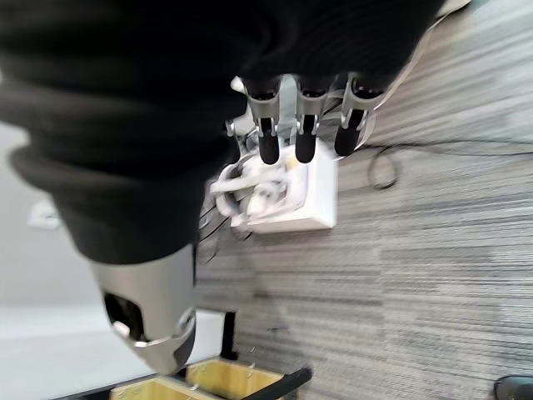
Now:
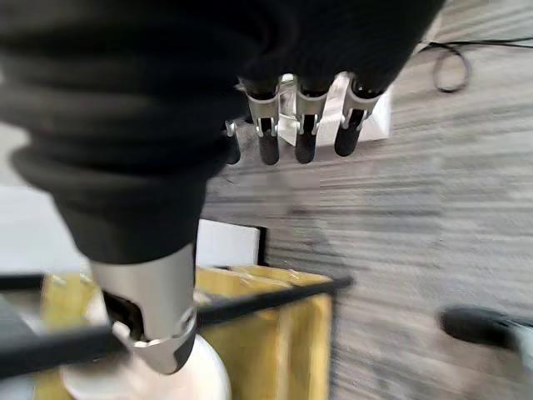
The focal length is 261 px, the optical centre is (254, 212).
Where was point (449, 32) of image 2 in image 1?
[380, 134]
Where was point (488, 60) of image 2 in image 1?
[410, 162]
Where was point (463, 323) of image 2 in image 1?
out of view
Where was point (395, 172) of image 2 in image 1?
[341, 260]
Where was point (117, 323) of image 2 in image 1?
on the gripper
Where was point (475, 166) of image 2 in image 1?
[408, 259]
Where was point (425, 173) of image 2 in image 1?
[366, 264]
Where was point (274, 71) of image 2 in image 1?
on the gripper
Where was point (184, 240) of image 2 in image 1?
on the gripper
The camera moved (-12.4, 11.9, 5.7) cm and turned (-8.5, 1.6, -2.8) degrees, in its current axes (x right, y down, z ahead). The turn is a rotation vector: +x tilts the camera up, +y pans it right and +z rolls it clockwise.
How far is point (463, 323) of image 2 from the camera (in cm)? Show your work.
In image 1: out of view, so can't triangulate
Depth ≈ 46.6 cm
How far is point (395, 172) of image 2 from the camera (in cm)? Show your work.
In image 1: (341, 260)
Lens distortion: small
With the camera's turn undone = (341, 260) rotated by (8.5, -1.6, 2.8) degrees = (330, 224)
Disparity in x = 330 − 395 = -65 px
Pixels from centre = 330 − 254 = 76 px
Depth = (focal length × move right − pixels from centre × move ahead) ÷ disparity = (261 × (-12.4) − 76 × 5.7) ÷ (-65) = (-3236.4 − 433.2) ÷ (-65) = -3669.6 ÷ (-65) = 56.5 cm
